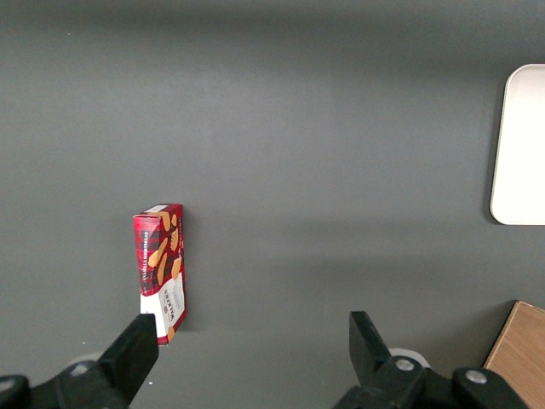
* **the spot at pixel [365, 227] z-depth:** 56 centimetres
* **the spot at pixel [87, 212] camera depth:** 55 centimetres
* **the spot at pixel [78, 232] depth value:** 55 centimetres
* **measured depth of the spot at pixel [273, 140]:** 54 centimetres
